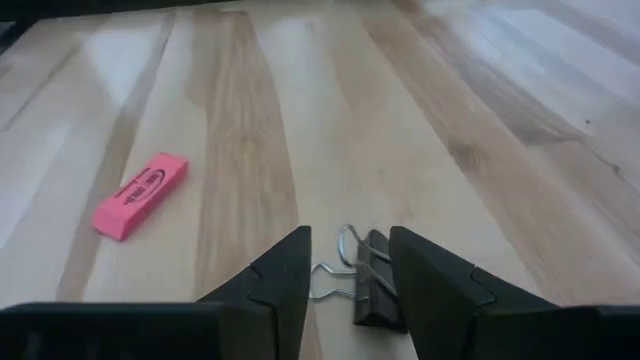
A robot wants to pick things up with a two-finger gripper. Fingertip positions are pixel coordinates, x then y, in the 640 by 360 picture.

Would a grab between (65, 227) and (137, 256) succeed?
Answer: No

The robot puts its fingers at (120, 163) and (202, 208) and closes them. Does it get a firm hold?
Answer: Yes

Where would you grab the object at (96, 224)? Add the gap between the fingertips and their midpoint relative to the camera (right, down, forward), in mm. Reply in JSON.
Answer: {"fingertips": [[117, 184], [177, 209]], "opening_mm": 41, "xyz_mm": [-87, 8, 162]}

